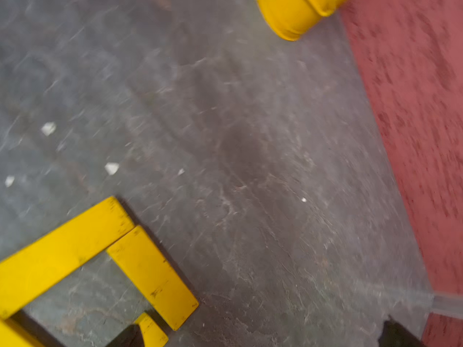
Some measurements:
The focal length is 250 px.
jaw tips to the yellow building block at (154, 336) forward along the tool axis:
3 inches
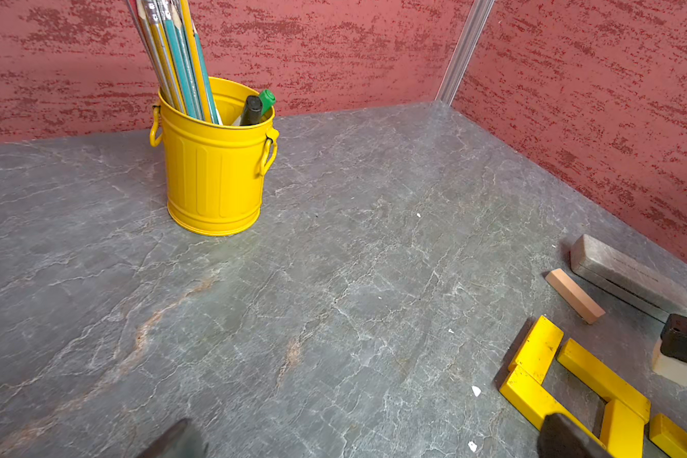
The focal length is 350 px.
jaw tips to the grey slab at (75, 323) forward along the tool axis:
5 inches
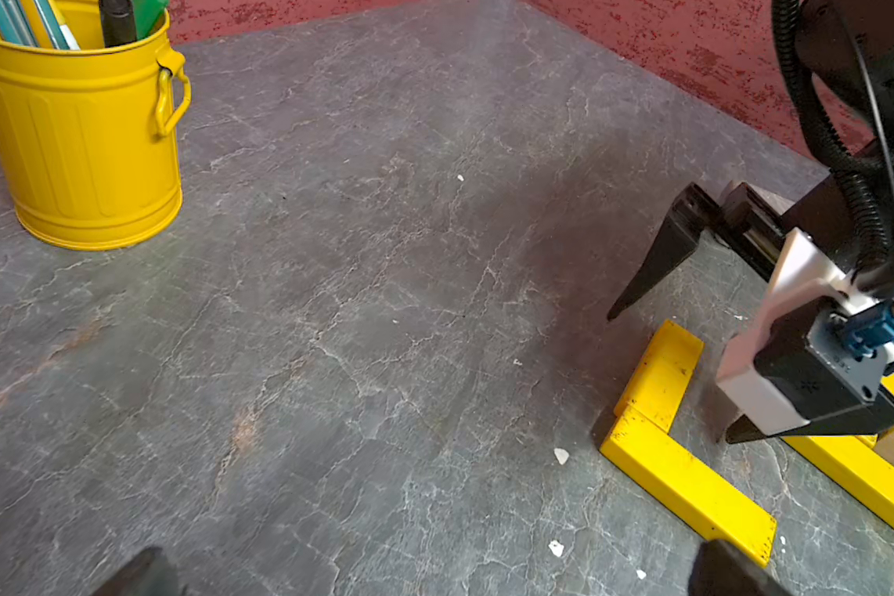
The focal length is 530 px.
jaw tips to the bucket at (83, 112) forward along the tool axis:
8 inches
